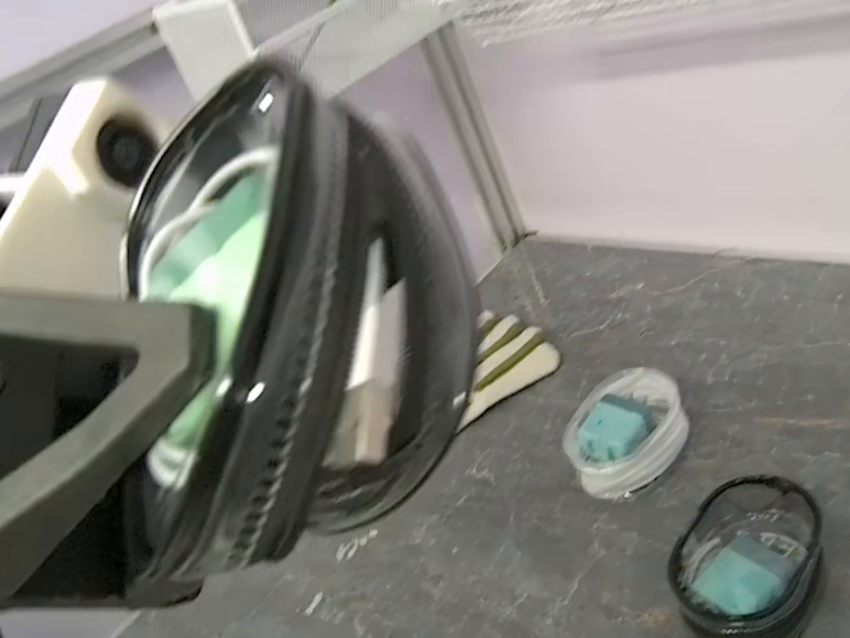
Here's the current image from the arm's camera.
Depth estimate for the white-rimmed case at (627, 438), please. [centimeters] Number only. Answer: 54.4
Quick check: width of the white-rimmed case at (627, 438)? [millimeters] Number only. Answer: 94
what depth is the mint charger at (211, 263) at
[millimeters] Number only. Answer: 150
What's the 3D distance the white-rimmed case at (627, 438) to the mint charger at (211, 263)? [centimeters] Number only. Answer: 43.5
